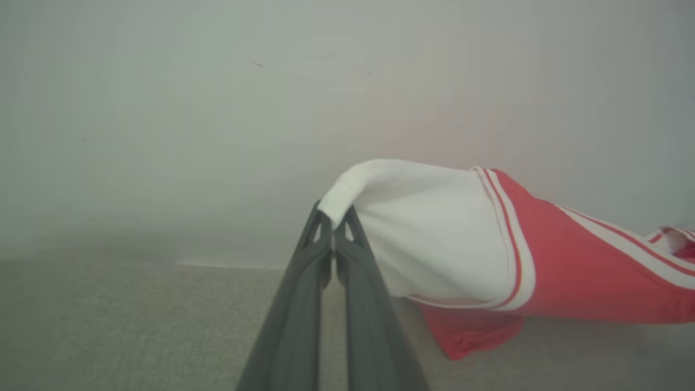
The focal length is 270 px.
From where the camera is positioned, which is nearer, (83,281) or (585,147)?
(83,281)

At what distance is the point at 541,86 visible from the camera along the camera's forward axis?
31.6 cm

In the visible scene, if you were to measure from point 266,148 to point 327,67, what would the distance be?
0.128 meters

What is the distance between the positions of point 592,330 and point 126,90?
0.607 meters

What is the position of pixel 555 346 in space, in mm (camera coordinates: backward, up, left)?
(-259, -164, -214)

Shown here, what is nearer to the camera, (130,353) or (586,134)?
(130,353)

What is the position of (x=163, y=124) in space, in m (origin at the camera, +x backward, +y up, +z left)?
(-0.324, 0.077, 0.226)

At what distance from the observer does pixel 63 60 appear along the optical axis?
0.916 feet

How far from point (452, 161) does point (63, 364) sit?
42.5 centimetres

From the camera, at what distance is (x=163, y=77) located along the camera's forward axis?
0.968ft

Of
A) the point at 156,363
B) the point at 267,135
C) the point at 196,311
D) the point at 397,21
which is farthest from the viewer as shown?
the point at 267,135

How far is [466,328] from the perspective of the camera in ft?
0.845

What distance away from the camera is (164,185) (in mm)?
370

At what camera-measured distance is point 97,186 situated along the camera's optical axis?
0.364 meters

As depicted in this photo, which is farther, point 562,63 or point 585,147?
point 585,147

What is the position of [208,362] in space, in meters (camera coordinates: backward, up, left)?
(-0.189, -0.129, 0.101)

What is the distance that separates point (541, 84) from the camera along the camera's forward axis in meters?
0.315

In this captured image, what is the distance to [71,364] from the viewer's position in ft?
0.550

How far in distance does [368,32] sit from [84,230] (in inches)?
18.06

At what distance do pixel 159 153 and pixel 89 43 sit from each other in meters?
0.138

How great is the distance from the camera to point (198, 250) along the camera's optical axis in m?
0.395

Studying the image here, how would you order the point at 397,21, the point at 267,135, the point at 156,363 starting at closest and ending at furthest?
the point at 156,363 < the point at 397,21 < the point at 267,135

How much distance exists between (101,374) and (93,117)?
29.9 centimetres
